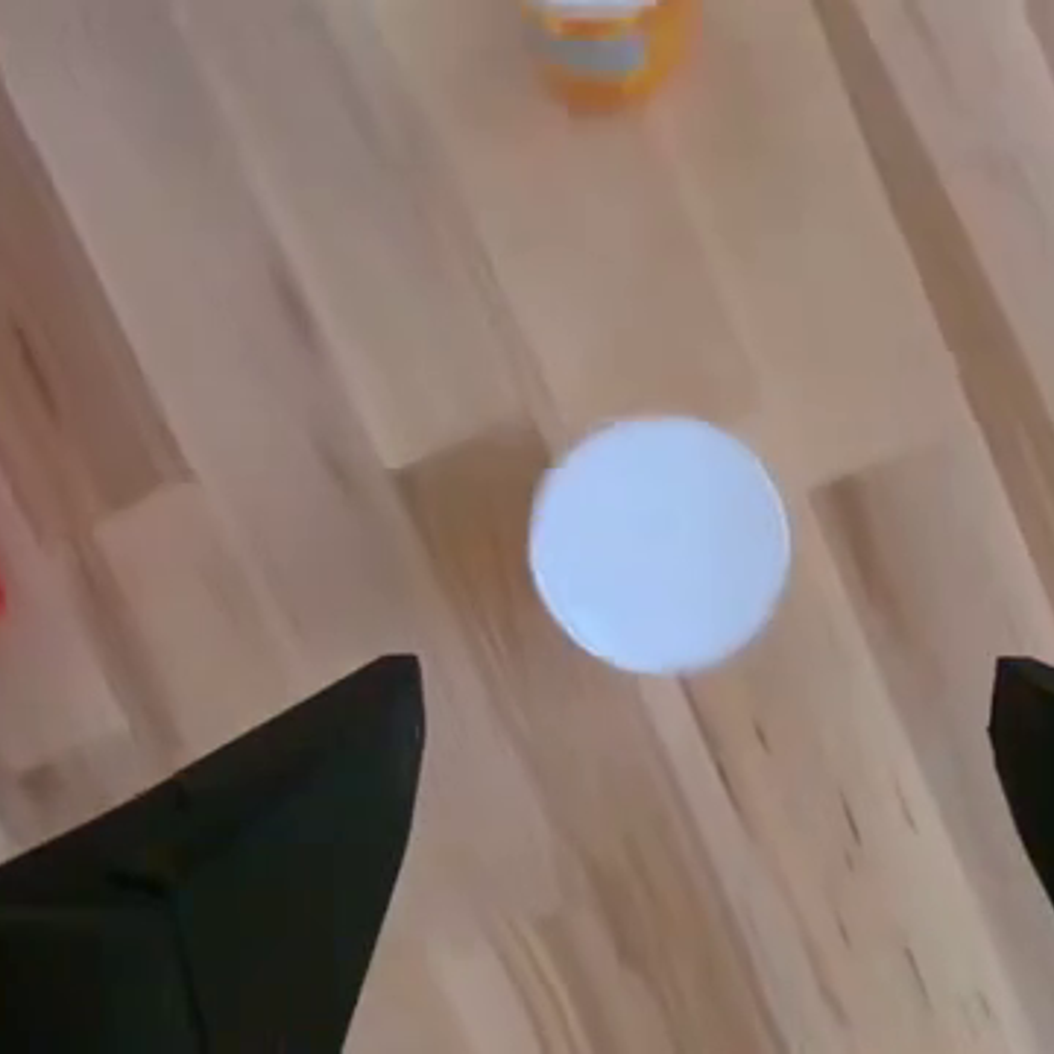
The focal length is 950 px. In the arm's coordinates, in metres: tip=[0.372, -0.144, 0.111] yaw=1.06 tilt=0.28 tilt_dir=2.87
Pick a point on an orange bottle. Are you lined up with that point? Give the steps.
Orange bottle: pixel (610, 42)
Spot straight below the gripper: (711, 610)
Offset right in the image: about -0.019 m
Offset up in the image: about 0.104 m
Image right, in the arm's axes = (cos(yaw), sin(yaw)) = (cos(1.06), sin(1.06)) = (0.489, 0.872)
Image up, in the arm's axes = (-sin(yaw), cos(yaw)) = (-0.872, 0.489)
Move = offset right * image right + offset up * image up = -0.019 * (0.489, 0.872) + 0.104 * (-0.872, 0.489) = (-0.100, 0.034) m
New position = tip + move = (0.372, -0.144) + (-0.100, 0.034) = (0.272, -0.110) m
Length of the move = sqrt((-0.100)^2 + 0.034^2) = 0.106 m
Lined up (within 0.02 m)? 0.106 >= 0.02, so no
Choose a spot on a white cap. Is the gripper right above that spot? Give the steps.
White cap: pixel (657, 522)
Spot straight below the gripper: (711, 610)
Offset right in the image: about -0.009 m
Offset up in the image: about 0.014 m
Image right, in the arm's axes = (cos(yaw), sin(yaw)) = (cos(1.06), sin(1.06)) = (0.489, 0.872)
Image up, in the arm's axes = (-sin(yaw), cos(yaw)) = (-0.872, 0.489)
Move = offset right * image right + offset up * image up = -0.009 * (0.489, 0.872) + 0.014 * (-0.872, 0.489) = (-0.017, -0.001) m
New position = tip + move = (0.372, -0.144) + (-0.017, -0.001) = (0.355, -0.145) m
Length of the move = sqrt((-0.017)^2 + (-0.001)^2) = 0.017 m
Lined up (within 0.02 m)? 0.017 < 0.02, so yes
